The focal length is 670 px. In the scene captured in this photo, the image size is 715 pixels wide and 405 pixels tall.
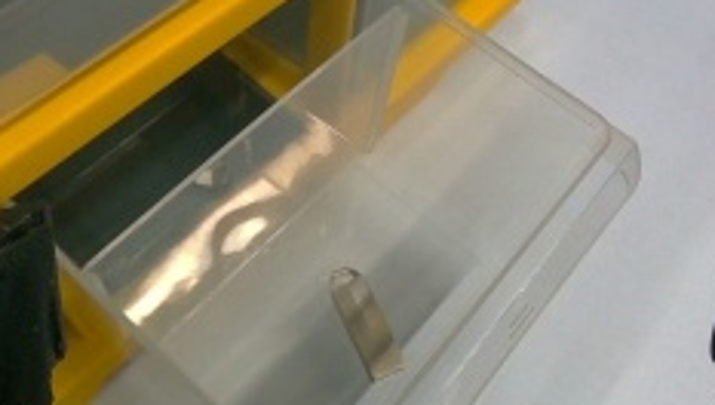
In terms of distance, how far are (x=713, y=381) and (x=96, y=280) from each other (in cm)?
22.4

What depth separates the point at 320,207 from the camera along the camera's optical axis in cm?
26.7

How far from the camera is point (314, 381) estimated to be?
0.764ft

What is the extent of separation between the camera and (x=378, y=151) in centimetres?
26.1

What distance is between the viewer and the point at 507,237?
27.2cm

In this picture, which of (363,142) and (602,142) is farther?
(363,142)

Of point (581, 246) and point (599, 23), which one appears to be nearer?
point (581, 246)

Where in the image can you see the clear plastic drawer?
(363, 299)

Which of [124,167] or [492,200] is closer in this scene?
[492,200]

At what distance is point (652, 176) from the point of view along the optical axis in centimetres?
29.5

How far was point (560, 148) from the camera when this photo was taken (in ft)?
0.606

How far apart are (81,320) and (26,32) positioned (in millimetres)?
108

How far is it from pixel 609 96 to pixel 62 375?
0.259 meters

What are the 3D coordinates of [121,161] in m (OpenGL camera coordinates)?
(-0.095, 0.017, -0.265)

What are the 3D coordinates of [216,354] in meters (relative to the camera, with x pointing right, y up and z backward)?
(-0.050, -0.054, -0.233)

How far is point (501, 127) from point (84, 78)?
4.54 inches

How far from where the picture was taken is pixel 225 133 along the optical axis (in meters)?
0.276

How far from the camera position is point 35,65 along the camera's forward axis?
0.420ft
